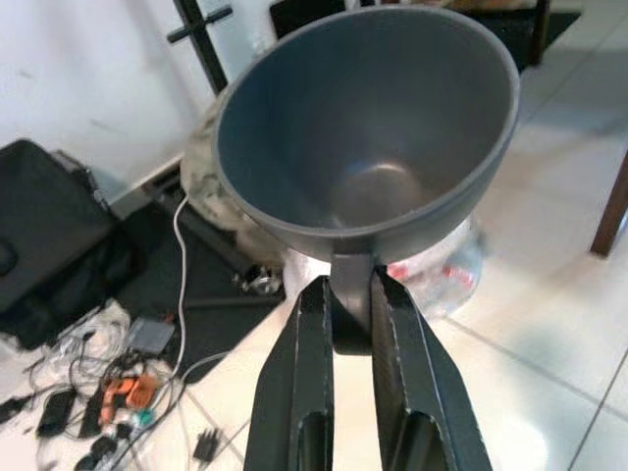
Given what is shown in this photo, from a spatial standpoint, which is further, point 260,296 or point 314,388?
point 260,296

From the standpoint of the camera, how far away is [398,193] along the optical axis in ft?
0.529

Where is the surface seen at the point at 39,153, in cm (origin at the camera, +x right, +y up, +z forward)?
(-75.5, 22.1, 108.3)

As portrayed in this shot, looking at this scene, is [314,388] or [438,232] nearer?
[314,388]

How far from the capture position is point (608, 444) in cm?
76.1

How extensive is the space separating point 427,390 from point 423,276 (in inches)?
35.32

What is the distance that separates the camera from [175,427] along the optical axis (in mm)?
938

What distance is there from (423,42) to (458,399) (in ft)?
0.352

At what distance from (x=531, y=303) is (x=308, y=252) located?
1006mm

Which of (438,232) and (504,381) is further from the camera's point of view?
(504,381)

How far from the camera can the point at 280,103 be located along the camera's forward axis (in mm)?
150

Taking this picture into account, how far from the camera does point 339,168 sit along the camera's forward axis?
17.1 centimetres

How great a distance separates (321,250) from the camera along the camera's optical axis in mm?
105

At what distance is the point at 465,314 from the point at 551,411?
26.1 cm

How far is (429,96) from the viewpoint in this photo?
139 millimetres

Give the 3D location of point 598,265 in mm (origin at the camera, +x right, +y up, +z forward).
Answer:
(695, -75, 990)

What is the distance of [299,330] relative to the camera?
8.2 centimetres

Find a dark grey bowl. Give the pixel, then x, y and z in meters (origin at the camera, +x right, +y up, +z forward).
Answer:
(369,127), at (0.021, 0.044, 0.163)
